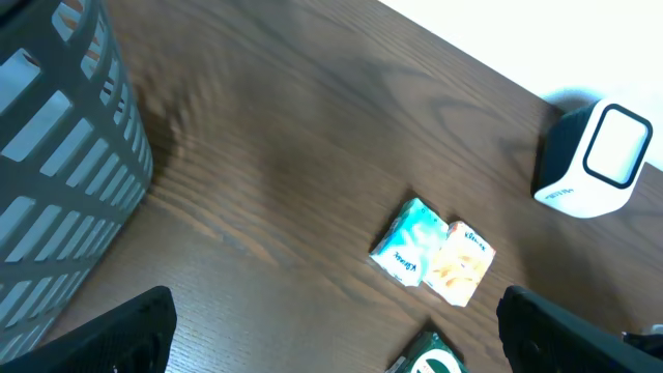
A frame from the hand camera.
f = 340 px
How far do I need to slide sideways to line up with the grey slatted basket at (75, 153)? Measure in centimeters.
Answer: left by 14.4 centimeters
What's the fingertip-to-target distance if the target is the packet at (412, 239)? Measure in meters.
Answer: 0.250 meters
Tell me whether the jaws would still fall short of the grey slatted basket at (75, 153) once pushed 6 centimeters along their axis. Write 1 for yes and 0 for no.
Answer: 1
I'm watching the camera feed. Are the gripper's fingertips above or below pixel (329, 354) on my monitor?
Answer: above
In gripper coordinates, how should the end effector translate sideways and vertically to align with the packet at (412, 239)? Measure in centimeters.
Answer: right by 7.8 centimeters / down by 12.0 centimeters
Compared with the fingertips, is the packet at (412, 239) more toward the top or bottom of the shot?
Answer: top
